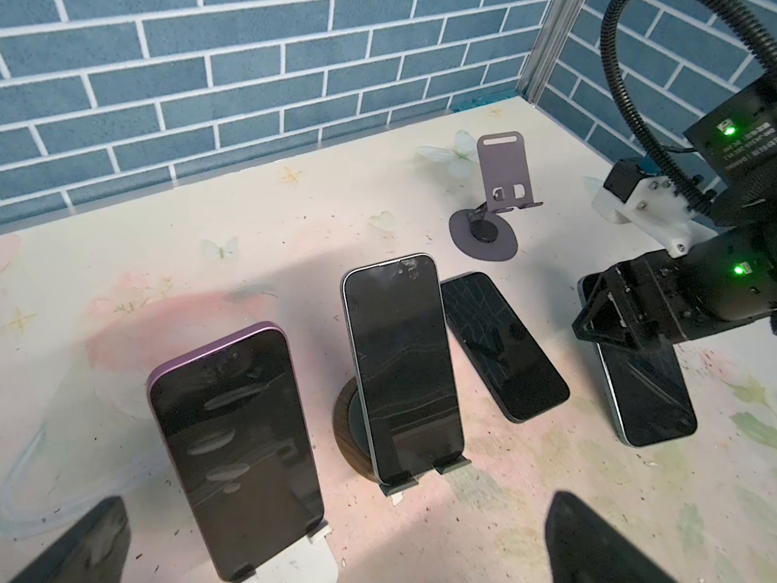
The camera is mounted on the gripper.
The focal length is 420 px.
Q: Drawing a vertical line through the purple phone located at (x=221, y=393), how many of the black phone located at (x=523, y=380) and the purple phone located at (x=221, y=393) lie strictly to its right in the picture: none or one?
A: One
Q: By the rule that equal-sized things look smaller with distance, which of two equal-sized objects at these positions would seem largest, the black phone located at (x=523, y=380) or the purple phone located at (x=221, y=393)?
A: The purple phone
Q: If you read the photo like a line of Hebrew text, does the purple phone located at (x=221, y=393) come before or after the middle?
A: After
